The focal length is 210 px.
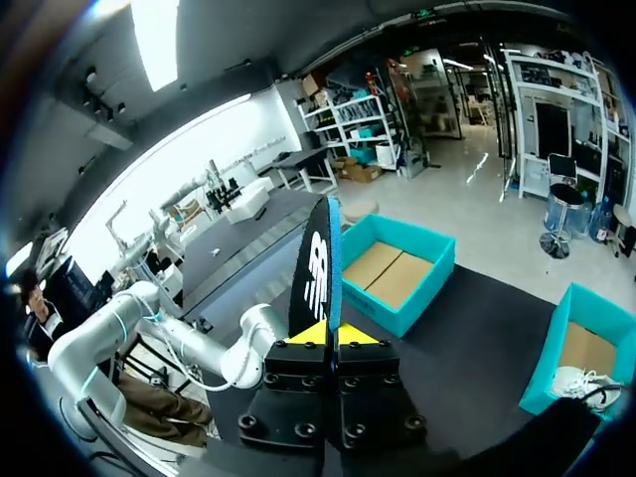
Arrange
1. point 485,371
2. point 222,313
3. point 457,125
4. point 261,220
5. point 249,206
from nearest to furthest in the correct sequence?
point 485,371 < point 222,313 < point 261,220 < point 249,206 < point 457,125

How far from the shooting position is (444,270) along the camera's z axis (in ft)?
1.823

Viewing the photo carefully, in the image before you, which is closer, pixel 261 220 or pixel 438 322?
pixel 438 322

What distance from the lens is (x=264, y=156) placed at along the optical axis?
13.696 feet

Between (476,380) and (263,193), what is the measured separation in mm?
2102

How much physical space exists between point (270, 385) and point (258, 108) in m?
5.107

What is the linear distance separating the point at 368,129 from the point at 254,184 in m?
2.189

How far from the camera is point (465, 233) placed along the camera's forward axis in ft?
5.907

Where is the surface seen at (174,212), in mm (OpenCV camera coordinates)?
(-3133, -639, 3199)

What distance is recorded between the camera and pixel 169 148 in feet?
9.706

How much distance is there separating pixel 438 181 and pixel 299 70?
3974 millimetres

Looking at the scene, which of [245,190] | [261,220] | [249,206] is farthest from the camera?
[245,190]

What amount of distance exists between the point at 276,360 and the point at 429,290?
0.541 metres

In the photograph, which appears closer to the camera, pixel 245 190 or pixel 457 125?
pixel 245 190

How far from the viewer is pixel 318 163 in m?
3.701

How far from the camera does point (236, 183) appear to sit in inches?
132.15

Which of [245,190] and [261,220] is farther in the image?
[245,190]

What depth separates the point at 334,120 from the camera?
3813mm

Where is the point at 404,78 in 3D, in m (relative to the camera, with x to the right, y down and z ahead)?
(1.123, -2.631, 2.375)

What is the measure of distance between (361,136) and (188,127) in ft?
11.619

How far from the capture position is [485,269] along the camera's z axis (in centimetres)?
139.6

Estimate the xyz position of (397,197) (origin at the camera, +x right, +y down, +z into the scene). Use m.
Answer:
(0.888, -0.666, 2.794)

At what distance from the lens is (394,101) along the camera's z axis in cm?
253.7
